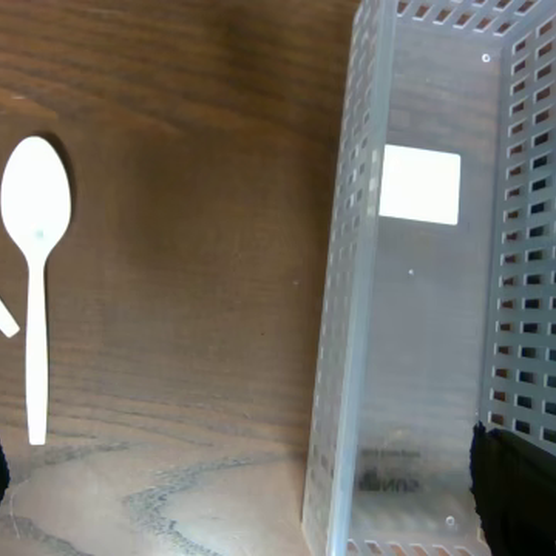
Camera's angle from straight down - 13°
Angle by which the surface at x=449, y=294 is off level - 0°
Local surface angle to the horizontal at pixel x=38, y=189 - 3°
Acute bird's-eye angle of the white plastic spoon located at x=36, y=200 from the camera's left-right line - 88°
